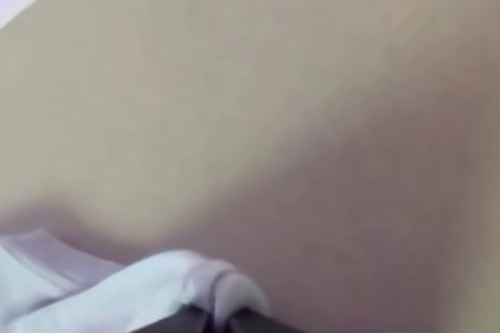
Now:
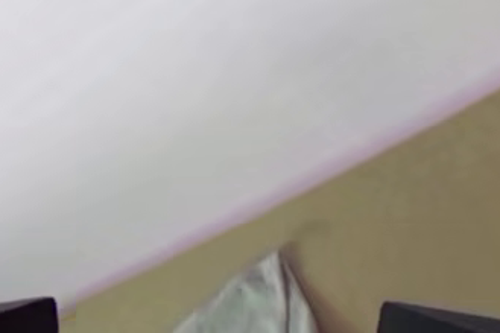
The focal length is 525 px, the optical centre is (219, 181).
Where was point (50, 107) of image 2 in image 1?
out of view
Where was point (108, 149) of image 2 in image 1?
out of view
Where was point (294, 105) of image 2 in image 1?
out of view
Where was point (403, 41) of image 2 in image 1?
out of view
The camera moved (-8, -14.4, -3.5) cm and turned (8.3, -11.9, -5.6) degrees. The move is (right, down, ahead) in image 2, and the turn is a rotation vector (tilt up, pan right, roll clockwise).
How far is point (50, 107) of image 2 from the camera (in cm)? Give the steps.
Same point in image 1: out of view, so can't triangulate
Estimated depth ≈ 42.1 cm
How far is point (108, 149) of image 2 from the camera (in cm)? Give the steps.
Same point in image 1: out of view, so can't triangulate
Estimated depth ≈ 46.2 cm
